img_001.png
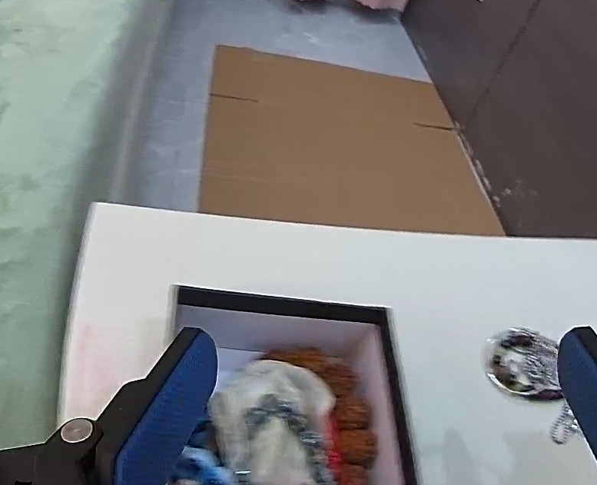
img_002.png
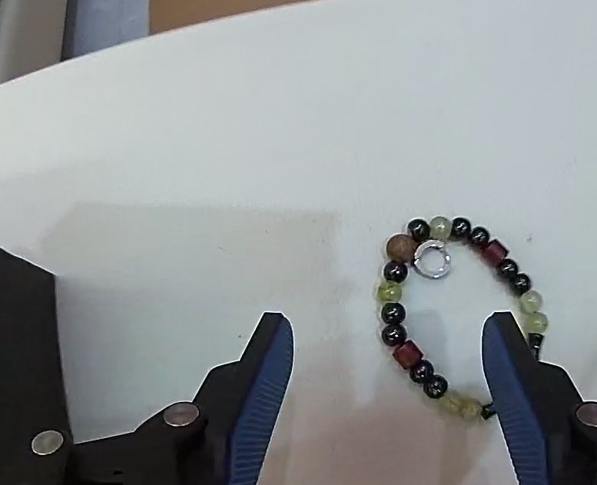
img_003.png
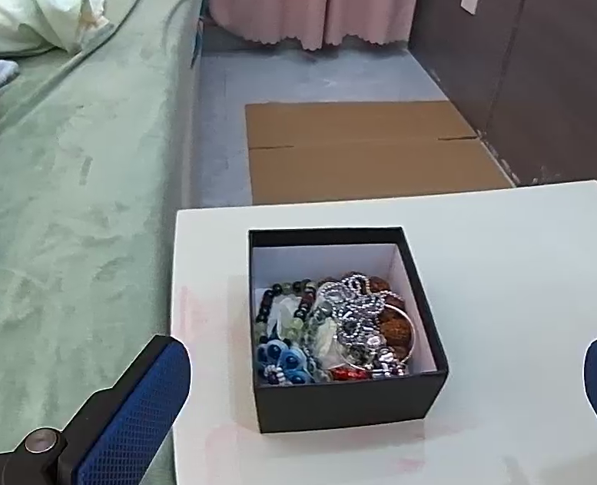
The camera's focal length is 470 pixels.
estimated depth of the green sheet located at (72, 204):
41 cm
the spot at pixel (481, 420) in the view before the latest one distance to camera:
14 cm
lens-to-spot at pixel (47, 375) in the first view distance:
23 cm
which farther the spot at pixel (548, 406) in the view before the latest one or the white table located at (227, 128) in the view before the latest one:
the white table located at (227, 128) in the view before the latest one
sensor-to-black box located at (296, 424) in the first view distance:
21 cm
